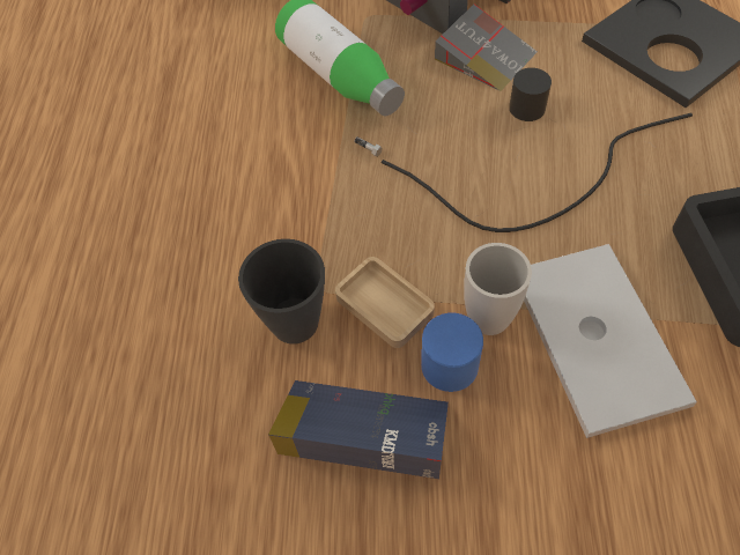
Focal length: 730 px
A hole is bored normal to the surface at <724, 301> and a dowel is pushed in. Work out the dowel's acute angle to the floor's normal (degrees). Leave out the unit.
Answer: 90
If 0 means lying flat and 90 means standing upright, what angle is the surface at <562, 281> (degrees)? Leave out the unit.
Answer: 0
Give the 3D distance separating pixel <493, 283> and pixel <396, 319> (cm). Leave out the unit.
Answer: 7.8
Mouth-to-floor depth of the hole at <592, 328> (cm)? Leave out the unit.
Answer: 0.7
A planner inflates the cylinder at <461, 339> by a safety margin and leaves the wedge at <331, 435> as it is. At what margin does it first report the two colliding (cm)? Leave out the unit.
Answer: 0.7
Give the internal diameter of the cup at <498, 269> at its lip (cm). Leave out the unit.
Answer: 4.0
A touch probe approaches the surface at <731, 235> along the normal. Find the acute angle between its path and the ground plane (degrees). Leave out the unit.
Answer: 90
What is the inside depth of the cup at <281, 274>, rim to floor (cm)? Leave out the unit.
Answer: 6.2
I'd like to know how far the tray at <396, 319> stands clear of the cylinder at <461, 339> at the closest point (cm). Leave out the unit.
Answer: 1.5
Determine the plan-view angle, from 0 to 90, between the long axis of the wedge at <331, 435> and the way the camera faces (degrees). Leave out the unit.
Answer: 76
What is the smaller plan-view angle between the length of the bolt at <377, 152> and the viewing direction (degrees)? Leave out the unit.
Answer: 49
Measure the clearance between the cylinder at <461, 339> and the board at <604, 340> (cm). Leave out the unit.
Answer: 5.2
